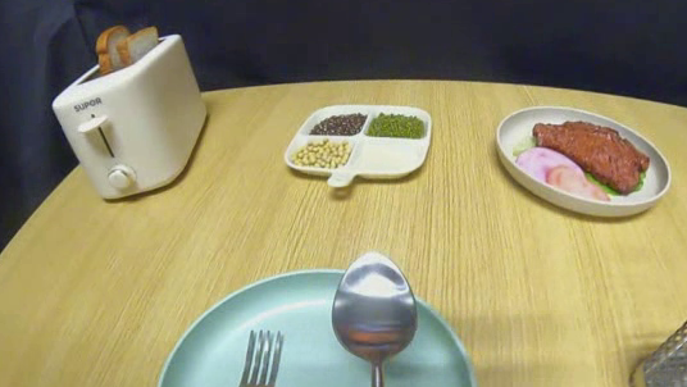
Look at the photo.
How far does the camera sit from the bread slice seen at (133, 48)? Roughly 0.366 m from the viewpoint.
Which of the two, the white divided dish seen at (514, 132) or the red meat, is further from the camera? The white divided dish is the more distant one.
